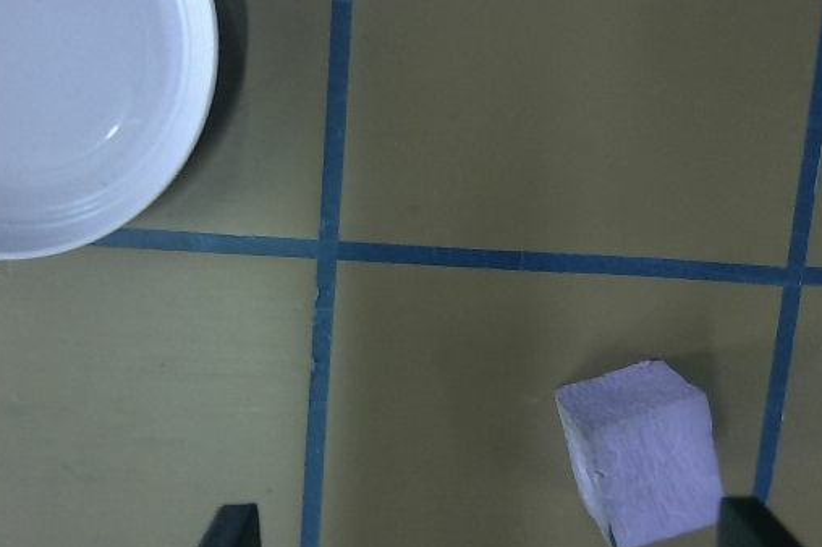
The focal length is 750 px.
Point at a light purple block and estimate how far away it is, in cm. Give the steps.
Pixel: (638, 423)
Edges: (620, 370), (671, 536)
Size in the image = √((671 − 620)² + (536 − 370)²) = 174 px
Real size ≈ 8.1 cm
Depth = focal length × real size ÷ size in the image = 750 × 8.1 ÷ 174 = 34.9 cm
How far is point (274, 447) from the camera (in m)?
0.388
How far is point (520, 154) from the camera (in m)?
0.372
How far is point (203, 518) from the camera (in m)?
0.391
